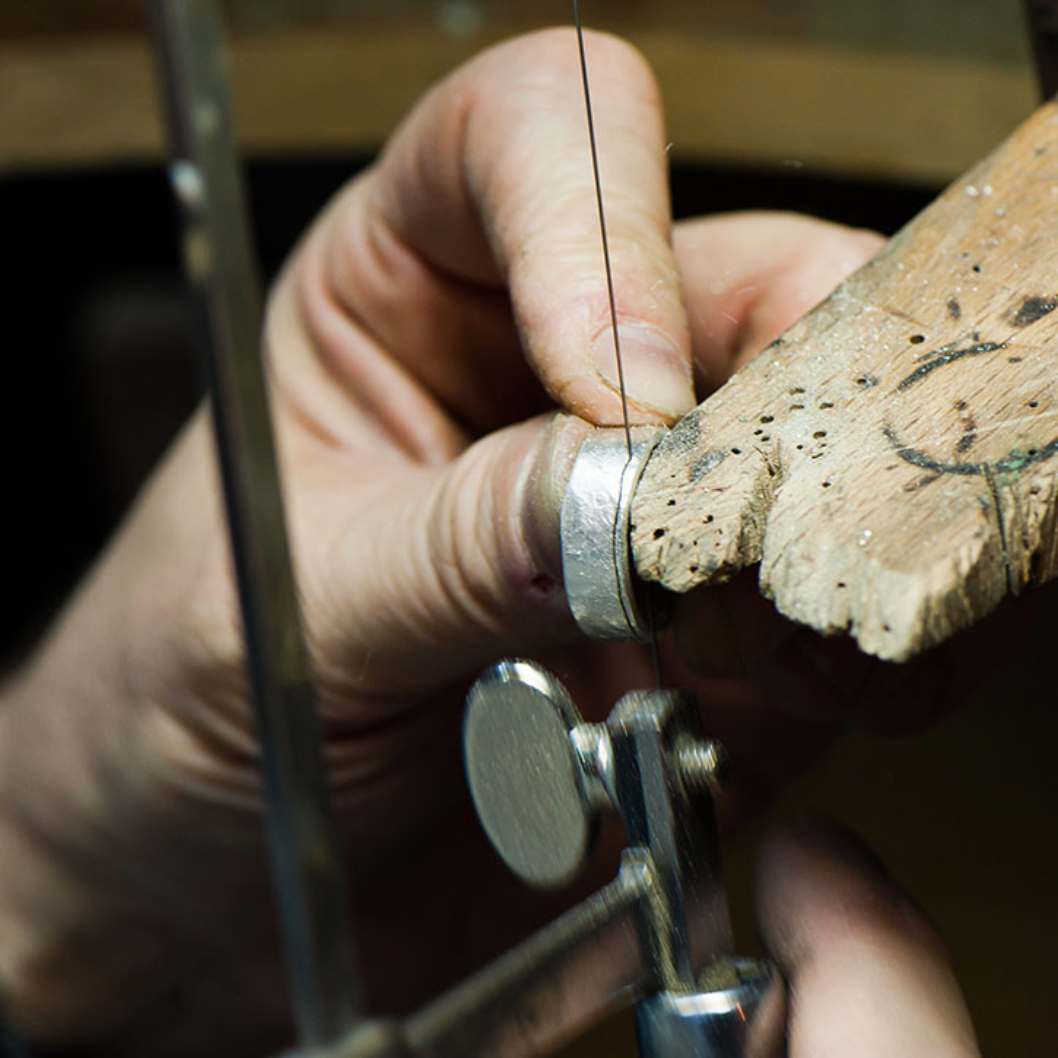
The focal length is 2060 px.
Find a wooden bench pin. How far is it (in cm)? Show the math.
Location: (890, 426)
Edge pixels: (768, 593), (1057, 107)
Size in pixels = √((1057 − 768)² + (593 − 107)²) = 565 px
Physical size ≈ 5.7 cm
Depth = focal length × physical size / size in pixels = 2060 × 5.7 / 565 = 20.8 cm
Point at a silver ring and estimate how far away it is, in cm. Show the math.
Location: (604, 533)
Edge pixels: (599, 638), (610, 428)
Size in pixels = √((610 − 599)² + (638 − 428)²) = 210 px
Physical size ≈ 2.1 cm
Depth = focal length × physical size / size in pixels = 2060 × 2.1 / 210 = 20.6 cm
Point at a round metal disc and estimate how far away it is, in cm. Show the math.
Location: (527, 772)
Edge pixels: (504, 661), (550, 886)
Size in pixels = √((550 − 504)² + (886 − 661)²) = 230 px
Physical size ≈ 2.3 cm
Depth = focal length × physical size / size in pixels = 2060 × 2.3 / 230 = 20.6 cm
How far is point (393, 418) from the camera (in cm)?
29.5
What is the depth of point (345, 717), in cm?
27.6
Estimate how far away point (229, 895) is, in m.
0.315
